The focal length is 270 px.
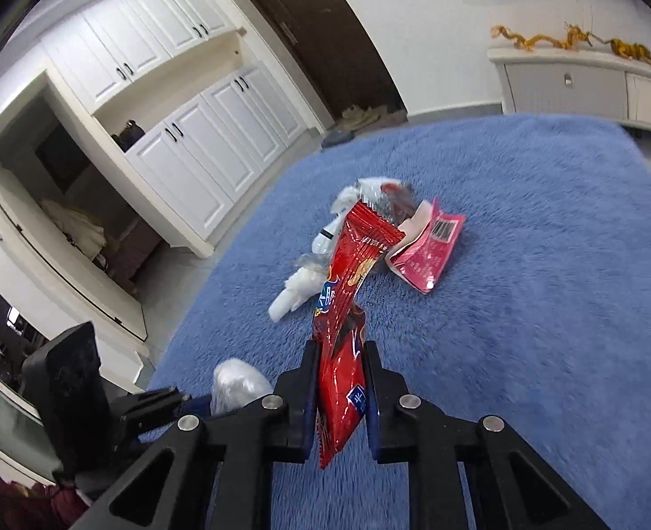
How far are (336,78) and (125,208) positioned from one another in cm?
267.4

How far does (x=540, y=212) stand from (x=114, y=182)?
2.400m

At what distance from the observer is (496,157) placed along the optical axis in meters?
0.233

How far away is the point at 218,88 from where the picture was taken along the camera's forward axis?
5.495 feet

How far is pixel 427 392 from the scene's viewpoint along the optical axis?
0.142 m

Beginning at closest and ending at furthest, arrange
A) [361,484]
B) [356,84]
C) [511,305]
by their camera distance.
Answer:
[361,484], [511,305], [356,84]

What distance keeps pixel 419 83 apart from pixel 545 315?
1.582 metres

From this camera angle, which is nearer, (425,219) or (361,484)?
(361,484)

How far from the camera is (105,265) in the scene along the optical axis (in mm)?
2384

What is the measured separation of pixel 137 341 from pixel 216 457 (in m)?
1.917

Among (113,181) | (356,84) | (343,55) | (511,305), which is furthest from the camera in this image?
(356,84)

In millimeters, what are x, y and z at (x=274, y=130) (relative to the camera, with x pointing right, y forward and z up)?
(-447, 2138, 1158)

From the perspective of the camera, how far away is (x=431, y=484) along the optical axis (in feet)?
0.138

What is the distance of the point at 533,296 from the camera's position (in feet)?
0.451

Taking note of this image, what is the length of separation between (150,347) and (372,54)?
8.810 feet

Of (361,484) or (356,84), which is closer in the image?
(361,484)

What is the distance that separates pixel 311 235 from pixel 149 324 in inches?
81.59

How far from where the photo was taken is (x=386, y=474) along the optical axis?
4.72 inches

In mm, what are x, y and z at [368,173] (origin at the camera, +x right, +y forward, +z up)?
(55, 345, 121)

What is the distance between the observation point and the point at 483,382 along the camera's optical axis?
4.98 inches

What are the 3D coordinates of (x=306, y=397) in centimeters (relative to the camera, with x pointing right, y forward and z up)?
(-0.6, 7.8, -4.1)

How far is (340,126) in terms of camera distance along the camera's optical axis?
215.7 centimetres

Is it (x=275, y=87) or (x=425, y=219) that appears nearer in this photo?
(x=425, y=219)
